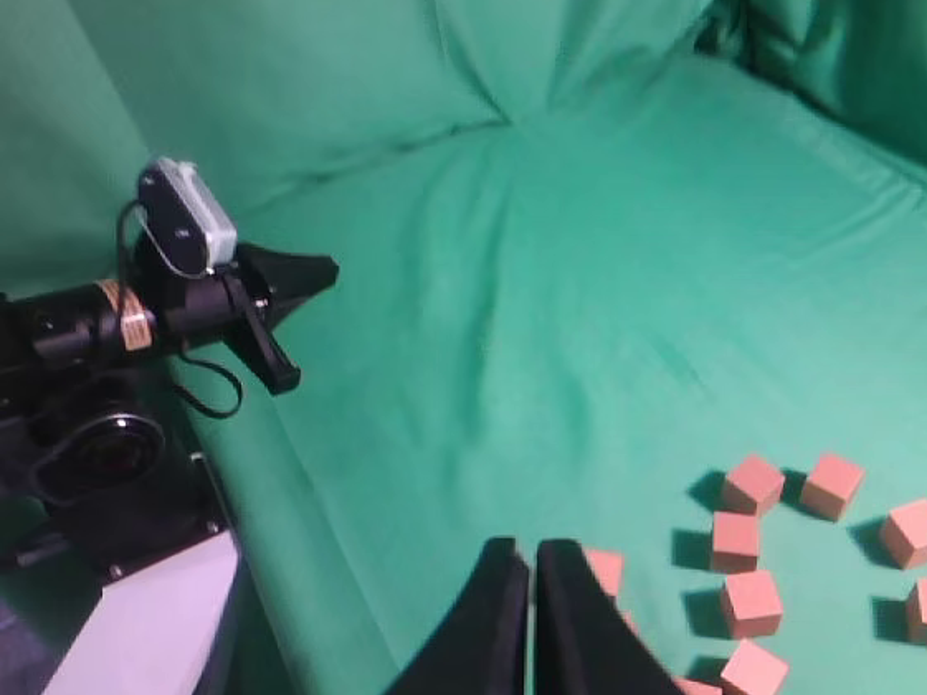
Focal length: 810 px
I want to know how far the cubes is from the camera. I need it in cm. It's about 50.5cm away.
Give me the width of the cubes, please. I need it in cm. Just about 3.5cm.
